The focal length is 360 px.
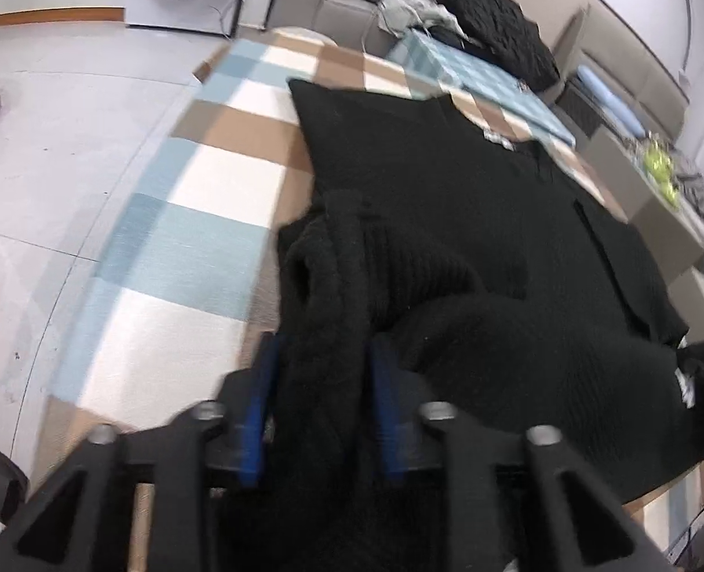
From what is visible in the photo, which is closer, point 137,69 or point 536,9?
point 137,69

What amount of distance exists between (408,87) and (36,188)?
3.313ft

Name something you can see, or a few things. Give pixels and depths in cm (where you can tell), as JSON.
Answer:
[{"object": "checked tablecloth", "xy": [196, 211], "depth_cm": 21.5}, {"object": "black knit sweater", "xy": [480, 211]}]

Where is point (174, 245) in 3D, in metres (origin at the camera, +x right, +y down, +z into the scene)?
(-0.106, -0.023, 0.194)

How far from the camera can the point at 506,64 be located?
59.62 inches

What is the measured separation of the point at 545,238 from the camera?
0.321 m

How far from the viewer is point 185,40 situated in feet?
4.846

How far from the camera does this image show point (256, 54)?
0.389 m

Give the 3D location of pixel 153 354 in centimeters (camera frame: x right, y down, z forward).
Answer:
(-9.8, 3.6, 15.6)

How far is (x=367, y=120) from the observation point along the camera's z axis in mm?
312

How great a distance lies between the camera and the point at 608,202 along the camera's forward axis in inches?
22.09

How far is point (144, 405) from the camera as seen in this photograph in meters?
0.141

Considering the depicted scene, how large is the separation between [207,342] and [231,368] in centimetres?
1.9

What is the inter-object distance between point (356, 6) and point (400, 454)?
6.260 ft

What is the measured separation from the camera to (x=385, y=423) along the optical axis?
81 mm

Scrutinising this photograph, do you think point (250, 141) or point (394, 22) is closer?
point (250, 141)

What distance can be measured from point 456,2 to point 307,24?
2.673ft

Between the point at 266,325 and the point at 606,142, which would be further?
the point at 606,142
